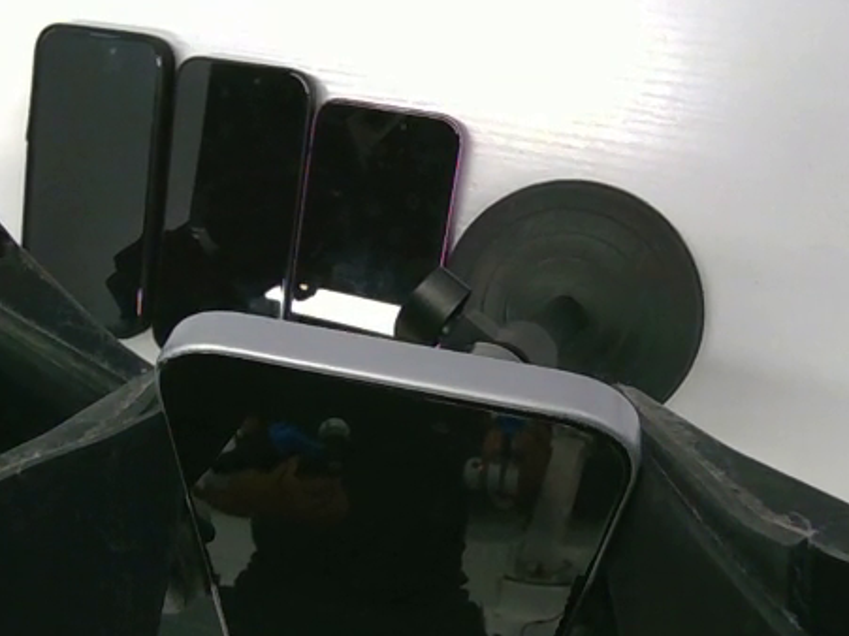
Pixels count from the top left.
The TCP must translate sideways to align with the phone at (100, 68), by 147 mm left.
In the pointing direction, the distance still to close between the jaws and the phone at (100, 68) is 252 mm.
